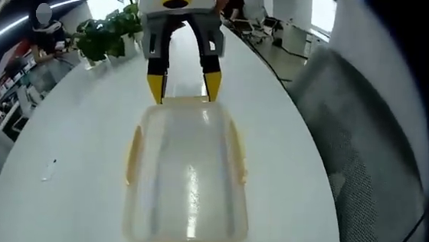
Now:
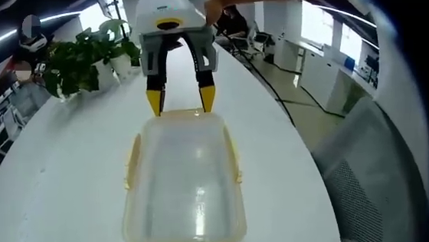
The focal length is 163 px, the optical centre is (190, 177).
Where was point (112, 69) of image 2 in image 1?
[135, 41]
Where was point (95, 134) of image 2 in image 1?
[126, 80]
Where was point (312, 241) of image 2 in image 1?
[282, 130]
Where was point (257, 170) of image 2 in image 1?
[241, 92]
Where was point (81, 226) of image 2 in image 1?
[117, 124]
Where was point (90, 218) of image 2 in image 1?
[126, 119]
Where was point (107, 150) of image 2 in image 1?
[138, 86]
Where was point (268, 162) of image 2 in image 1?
[249, 89]
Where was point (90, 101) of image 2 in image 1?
[117, 64]
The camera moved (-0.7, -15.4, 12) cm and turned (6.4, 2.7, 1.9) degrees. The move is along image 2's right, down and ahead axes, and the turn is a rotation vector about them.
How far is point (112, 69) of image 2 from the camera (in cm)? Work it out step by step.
Same point in image 1: (135, 41)
Lens distortion: too large to triangulate
Estimated depth ≈ 45.7 cm
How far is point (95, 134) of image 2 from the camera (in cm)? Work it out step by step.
Same point in image 1: (126, 80)
Lens distortion: too large to triangulate
Estimated depth ≈ 34.2 cm
